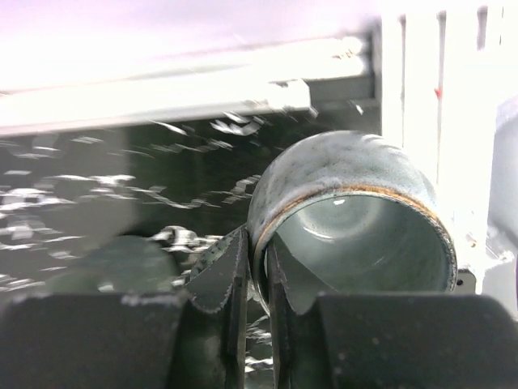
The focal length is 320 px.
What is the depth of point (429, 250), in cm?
14.0
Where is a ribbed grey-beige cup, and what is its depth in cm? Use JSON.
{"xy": [348, 210], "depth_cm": 19.8}
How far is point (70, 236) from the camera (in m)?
0.321
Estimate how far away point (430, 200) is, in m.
0.116
